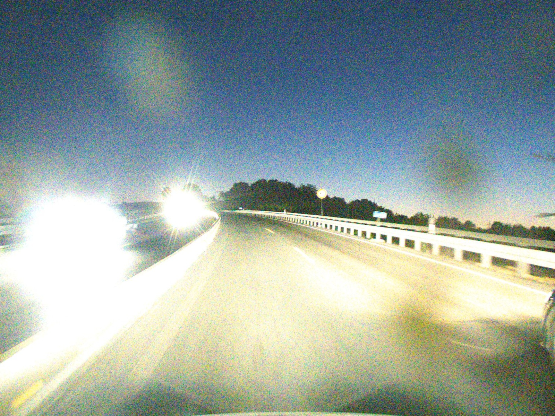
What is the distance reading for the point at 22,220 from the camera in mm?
21702

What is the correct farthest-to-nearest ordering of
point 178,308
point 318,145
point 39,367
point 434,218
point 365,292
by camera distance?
point 318,145 > point 434,218 > point 365,292 > point 178,308 > point 39,367

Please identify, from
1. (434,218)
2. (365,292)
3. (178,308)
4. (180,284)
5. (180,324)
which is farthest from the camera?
(434,218)

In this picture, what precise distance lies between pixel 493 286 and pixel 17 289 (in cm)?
901

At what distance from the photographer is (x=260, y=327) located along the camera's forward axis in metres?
7.07

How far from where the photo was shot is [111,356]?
5.69m

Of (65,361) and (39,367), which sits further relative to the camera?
(65,361)

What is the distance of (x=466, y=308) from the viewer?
8683mm

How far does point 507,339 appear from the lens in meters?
6.62

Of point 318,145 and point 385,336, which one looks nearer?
point 385,336

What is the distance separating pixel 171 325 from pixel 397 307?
351 cm

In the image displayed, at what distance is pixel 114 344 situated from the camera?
6.02 metres

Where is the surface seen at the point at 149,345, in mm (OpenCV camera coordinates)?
(-1412, 1444, 6163)

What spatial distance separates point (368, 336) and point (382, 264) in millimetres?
8611

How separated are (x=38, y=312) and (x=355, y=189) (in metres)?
38.2

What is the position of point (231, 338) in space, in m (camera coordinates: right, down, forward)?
(-0.53, 1.46, 6.55)

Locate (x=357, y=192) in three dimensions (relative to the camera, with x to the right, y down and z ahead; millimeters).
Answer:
(6400, -1143, 44962)

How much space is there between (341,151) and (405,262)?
2993 centimetres

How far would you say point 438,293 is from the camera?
10.2 meters

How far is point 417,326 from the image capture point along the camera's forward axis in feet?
23.7

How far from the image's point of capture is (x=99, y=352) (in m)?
5.49

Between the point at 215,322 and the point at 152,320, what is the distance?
0.84 m
